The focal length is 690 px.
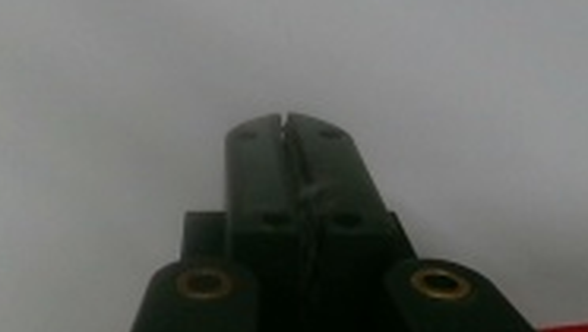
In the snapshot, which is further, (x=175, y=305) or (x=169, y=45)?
(x=169, y=45)

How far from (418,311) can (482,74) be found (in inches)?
4.51

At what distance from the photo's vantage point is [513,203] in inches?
6.45

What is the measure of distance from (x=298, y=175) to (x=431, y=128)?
2.97 inches

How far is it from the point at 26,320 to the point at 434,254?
8.7cm

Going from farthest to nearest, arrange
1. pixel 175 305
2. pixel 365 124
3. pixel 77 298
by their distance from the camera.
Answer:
pixel 365 124 > pixel 77 298 > pixel 175 305

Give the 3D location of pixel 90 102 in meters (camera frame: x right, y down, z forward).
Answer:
(-0.047, -0.015, 0.154)

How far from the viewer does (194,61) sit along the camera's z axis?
0.534 feet

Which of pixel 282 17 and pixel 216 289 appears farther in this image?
pixel 282 17

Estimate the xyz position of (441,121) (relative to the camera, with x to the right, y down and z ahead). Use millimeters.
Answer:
(34, -11, 169)

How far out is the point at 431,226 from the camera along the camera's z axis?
0.518ft

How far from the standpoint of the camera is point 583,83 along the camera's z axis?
0.180m

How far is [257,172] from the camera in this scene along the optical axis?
9.8 cm

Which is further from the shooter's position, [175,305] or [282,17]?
[282,17]

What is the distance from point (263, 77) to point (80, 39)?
4.5cm

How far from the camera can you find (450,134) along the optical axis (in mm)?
168

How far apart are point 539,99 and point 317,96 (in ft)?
0.181

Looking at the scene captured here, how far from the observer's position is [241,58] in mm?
165

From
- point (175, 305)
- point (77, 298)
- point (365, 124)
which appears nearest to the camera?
point (175, 305)

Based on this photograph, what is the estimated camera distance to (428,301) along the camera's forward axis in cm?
7.5

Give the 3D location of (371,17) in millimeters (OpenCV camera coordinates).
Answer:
(19, -38, 177)

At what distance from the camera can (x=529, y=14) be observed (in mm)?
186
